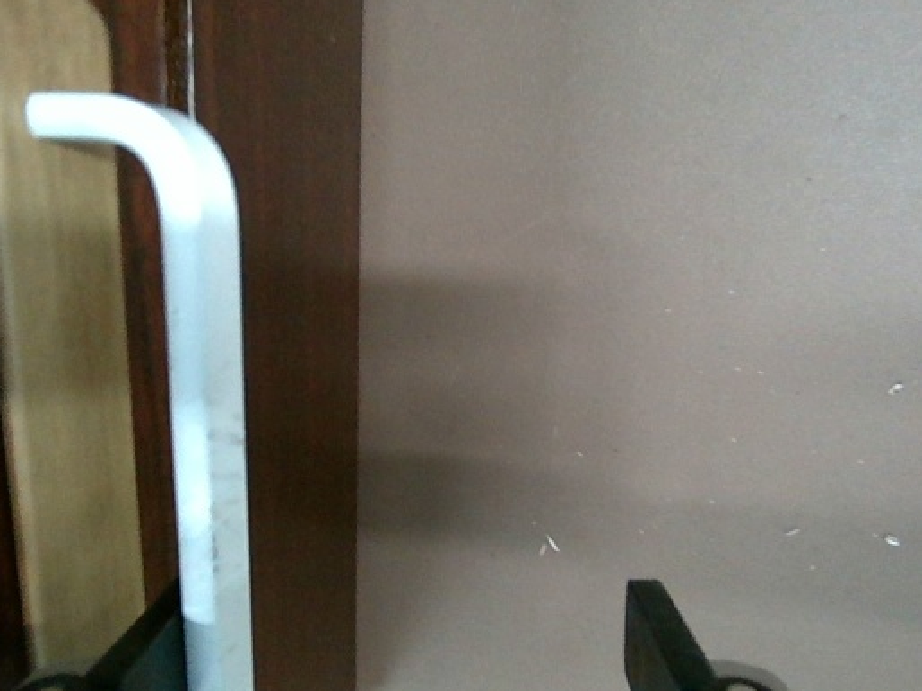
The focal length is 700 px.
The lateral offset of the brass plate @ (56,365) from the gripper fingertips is 6.8cm to the left.
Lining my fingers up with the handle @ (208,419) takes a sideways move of 3.4cm to the left.
